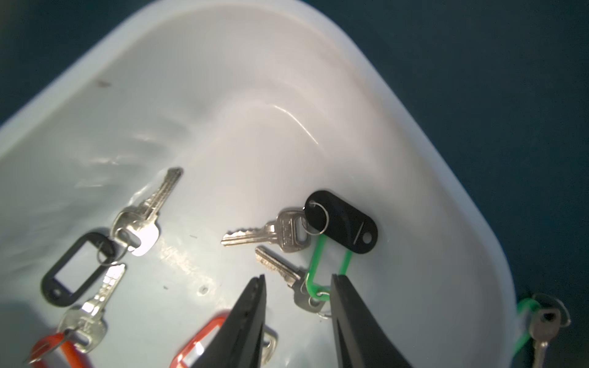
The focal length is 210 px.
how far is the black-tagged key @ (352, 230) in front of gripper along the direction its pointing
roughly 3 centimetres

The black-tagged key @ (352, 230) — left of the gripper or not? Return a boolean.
false

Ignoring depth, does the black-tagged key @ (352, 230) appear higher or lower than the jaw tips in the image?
higher

